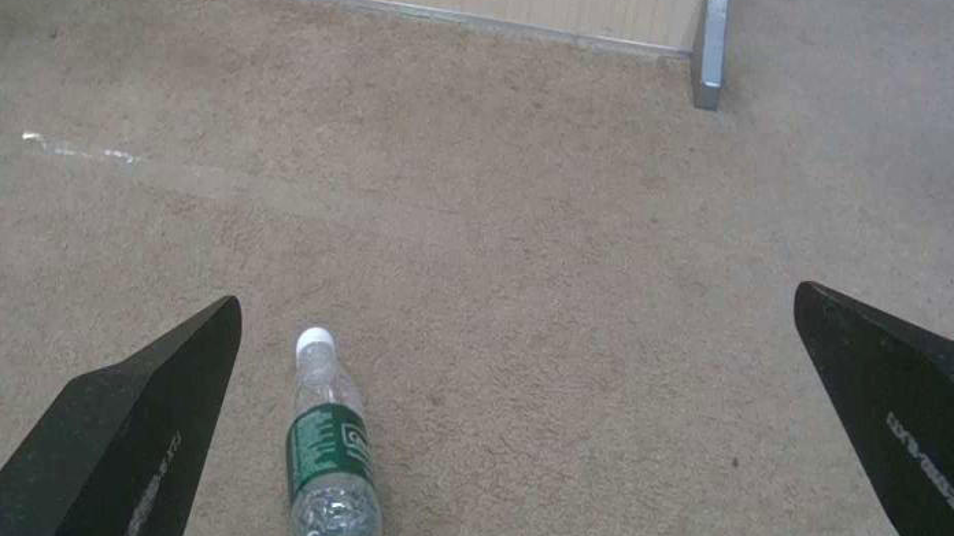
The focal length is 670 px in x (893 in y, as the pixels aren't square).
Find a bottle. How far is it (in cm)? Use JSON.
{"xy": [333, 462], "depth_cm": 44.5}
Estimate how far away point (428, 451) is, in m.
0.544
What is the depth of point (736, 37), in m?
1.140
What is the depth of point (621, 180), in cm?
82.4
